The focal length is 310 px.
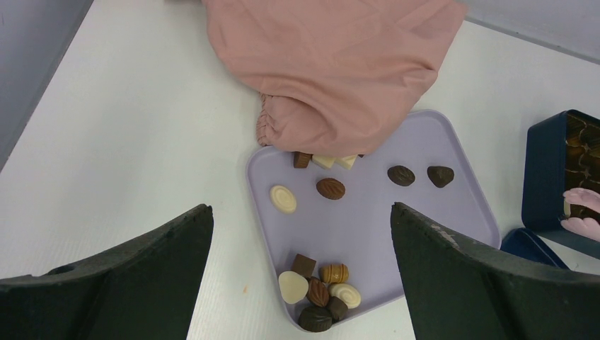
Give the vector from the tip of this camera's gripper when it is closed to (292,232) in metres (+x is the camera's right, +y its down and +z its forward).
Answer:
(-0.013, 0.055, 0.214)

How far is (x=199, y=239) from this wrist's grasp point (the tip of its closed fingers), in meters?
0.048

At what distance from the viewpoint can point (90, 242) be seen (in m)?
0.321

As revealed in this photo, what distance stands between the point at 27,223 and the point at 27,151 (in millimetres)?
82

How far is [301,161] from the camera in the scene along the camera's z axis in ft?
1.241

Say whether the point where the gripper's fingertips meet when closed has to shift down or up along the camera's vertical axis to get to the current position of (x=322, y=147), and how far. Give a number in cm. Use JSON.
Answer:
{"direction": "up", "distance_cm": 4.5}

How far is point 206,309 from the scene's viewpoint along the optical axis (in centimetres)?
32.4

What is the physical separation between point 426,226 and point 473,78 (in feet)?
1.597

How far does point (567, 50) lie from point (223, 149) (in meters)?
0.664

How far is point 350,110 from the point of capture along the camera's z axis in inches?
14.00

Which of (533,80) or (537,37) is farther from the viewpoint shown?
(537,37)

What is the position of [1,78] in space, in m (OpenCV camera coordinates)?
(-0.334, -0.101, 0.334)

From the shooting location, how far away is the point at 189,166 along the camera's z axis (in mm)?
365

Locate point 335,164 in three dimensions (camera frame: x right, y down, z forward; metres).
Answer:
(0.039, -0.008, 0.400)

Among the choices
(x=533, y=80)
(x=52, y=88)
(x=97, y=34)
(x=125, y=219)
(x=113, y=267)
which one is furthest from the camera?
(x=533, y=80)

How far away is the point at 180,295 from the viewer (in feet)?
0.356

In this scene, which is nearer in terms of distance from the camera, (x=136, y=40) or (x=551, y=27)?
(x=136, y=40)

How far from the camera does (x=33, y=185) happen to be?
32.6 centimetres

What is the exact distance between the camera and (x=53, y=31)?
0.381 m

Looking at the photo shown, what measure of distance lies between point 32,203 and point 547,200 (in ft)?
2.047

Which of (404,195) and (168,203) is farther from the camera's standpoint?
(404,195)

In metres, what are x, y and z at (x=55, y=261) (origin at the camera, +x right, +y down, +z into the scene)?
(-0.255, 0.093, 0.309)

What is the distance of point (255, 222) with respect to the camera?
1.185 feet

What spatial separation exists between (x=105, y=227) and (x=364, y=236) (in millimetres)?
296

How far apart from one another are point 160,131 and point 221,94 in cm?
8.9

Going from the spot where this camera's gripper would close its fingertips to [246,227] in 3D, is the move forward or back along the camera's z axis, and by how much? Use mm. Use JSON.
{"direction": "forward", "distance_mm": 208}

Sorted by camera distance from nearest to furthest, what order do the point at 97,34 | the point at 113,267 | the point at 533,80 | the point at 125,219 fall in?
the point at 113,267
the point at 125,219
the point at 97,34
the point at 533,80
